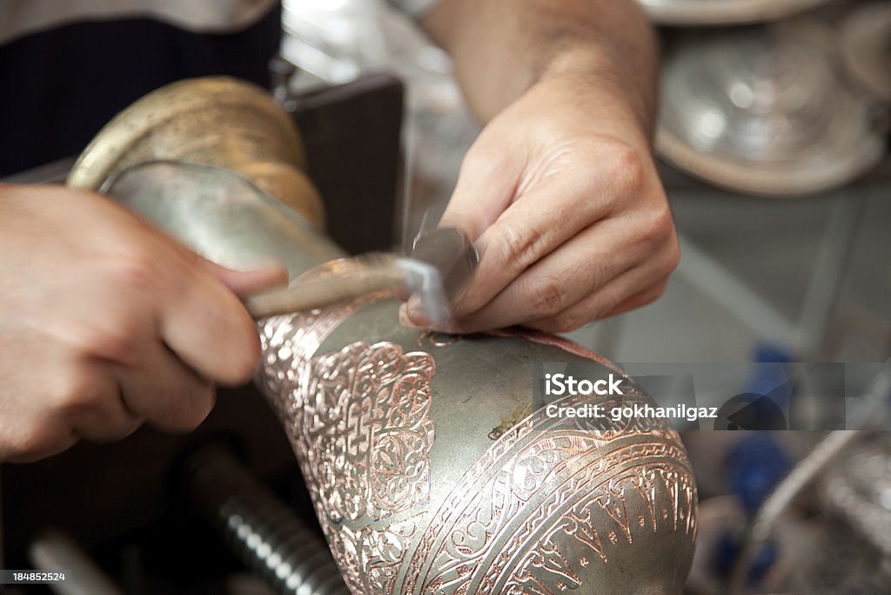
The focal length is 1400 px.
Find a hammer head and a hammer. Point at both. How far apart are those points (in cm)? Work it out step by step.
Hammer head: pixel (439, 269), depth ≈ 63.1 cm
Hammer: pixel (385, 273), depth ≈ 63.8 cm
Difference in the image plane ≈ 2.5 cm
Depth difference = 63.8 − 63.1 = 0.7 cm
Distance = √(difference in the image plane² + depth difference²) = √(2.5² + 0.7²) = 2.6 cm
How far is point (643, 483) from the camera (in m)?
0.623
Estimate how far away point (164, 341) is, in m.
0.598
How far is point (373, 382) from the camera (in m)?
0.672
